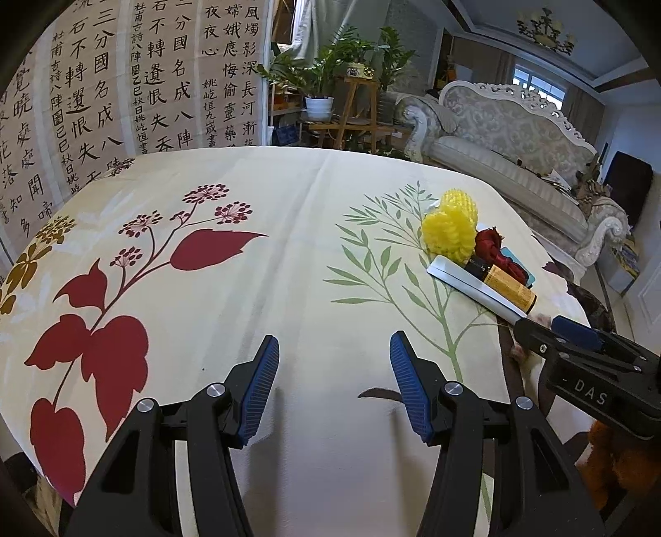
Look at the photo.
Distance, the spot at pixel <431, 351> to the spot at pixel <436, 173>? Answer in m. 0.346 meters
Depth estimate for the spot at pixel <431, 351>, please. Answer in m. 0.149 meters
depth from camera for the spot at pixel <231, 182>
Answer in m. 0.284 meters
